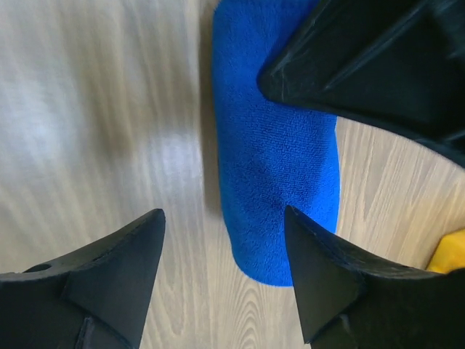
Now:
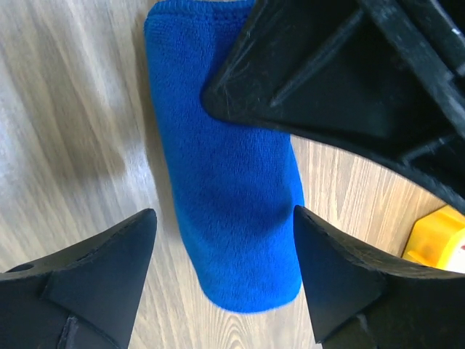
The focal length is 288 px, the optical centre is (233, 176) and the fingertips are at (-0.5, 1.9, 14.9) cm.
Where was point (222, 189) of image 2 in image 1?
[268, 164]
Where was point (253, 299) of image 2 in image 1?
[283, 272]
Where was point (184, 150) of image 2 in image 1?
[237, 126]
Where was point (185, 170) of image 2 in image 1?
[236, 145]
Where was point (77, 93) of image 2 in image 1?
[146, 66]
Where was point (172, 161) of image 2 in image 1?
[224, 135]
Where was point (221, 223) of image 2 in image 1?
[264, 196]
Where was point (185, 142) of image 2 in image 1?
[240, 118]
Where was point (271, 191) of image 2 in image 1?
[313, 171]
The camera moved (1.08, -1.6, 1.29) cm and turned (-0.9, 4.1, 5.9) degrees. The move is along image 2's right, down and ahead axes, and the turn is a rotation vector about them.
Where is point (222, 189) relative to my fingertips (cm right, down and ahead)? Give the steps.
Match in image 1: (268, 164)
Lens distortion: small
Without the rotation = (268, 164) rotated by (0.9, -4.1, -5.9) degrees = (246, 157)
Parallax in y = 157 − 189 = -32 px
Pixels from centre = 157 − 176 = -19 px
Depth = (focal length × move down − pixels from centre × move ahead) ÷ parallax = (288 × (-1.6) − (-19) × 1.29) ÷ (-32) = (-460.8 − (-24.51)) ÷ (-32) = -436.29 ÷ (-32) = 13.6 cm
Right of the camera = (x − centre x) × depth ÷ focal length = (222 − 233) × 13.6 ÷ 288 = -0.5 cm
Down from the camera = (y − centre y) × depth ÷ focal length = (189 − 176) × 13.6 ÷ 288 = 0.6 cm
From the fingertips = (right, down, depth) − fingertips = (-0.5, 0.6, 13.6) − (-0.5, 1.9, 14.9) = (0.0, -1.3, -1.3) cm
Between the fingers? no
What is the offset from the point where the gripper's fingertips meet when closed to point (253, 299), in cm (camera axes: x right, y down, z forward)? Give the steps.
Match in image 1: (283, 272)
Lens distortion: small
Without the rotation = (283, 272) rotated by (0.9, -4.1, -5.9) degrees = (271, 261)
Parallax in y = 261 − 299 = -38 px
Pixels from centre = 261 − 176 = 85 px
Depth = (focal length × move down − pixels from centre × move ahead) ÷ parallax = (288 × (-1.6) − 85 × 1.29) ÷ (-38) = (-460.8 − 109.65) ÷ (-38) = -570.45 ÷ (-38) = 15.0 cm
Right of the camera = (x − centre x) × depth ÷ focal length = (253 − 233) × 15.0 ÷ 288 = 1.0 cm
Down from the camera = (y − centre y) × depth ÷ focal length = (299 − 176) × 15.0 ÷ 288 = 6.4 cm
From the fingertips = (right, down, depth) − fingertips = (1.0, 6.4, 15.0) − (-0.5, 1.9, 14.9) = (1.5, 4.5, 0.1) cm
Between the fingers? no
